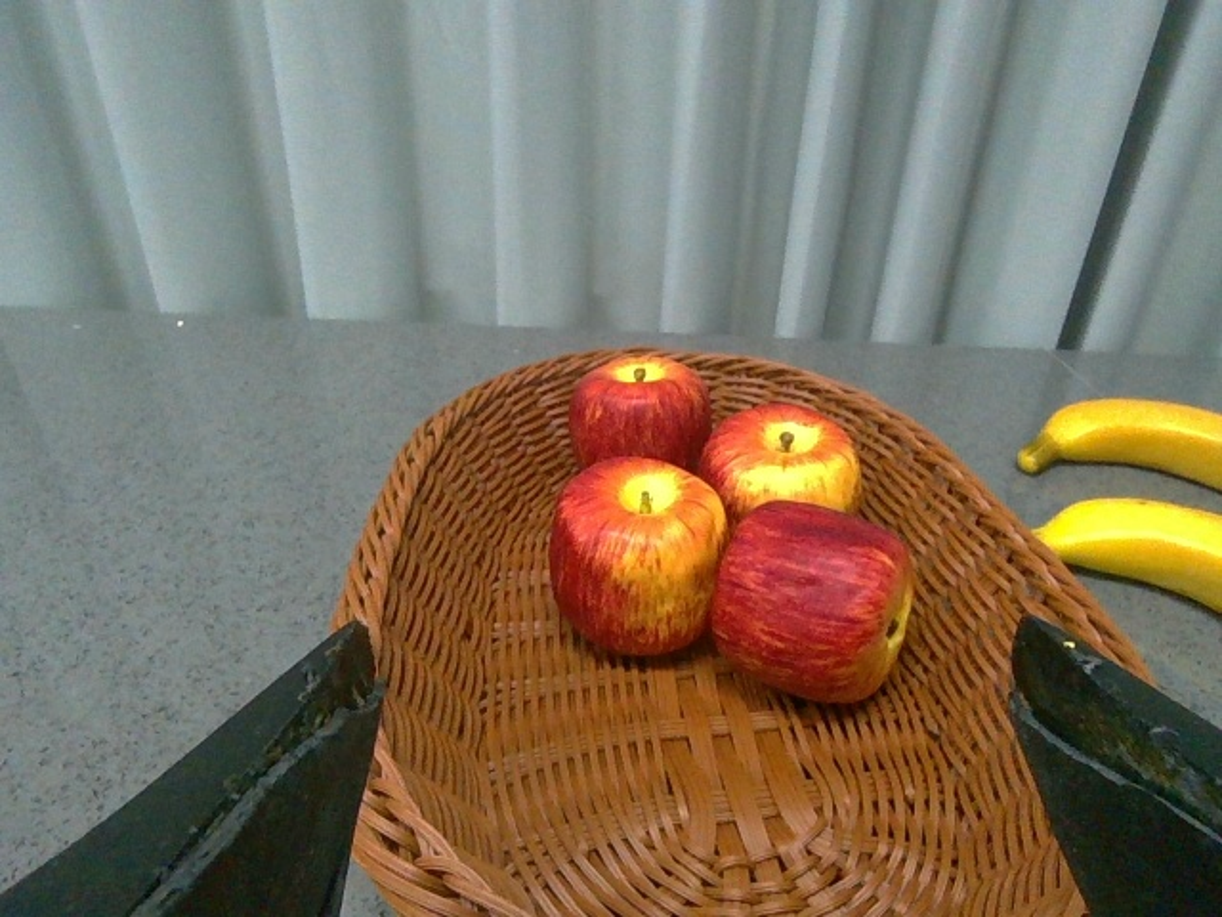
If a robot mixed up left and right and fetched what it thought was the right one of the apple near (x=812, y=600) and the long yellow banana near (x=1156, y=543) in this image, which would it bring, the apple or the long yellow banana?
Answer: the apple
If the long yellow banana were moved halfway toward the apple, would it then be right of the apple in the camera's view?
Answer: yes
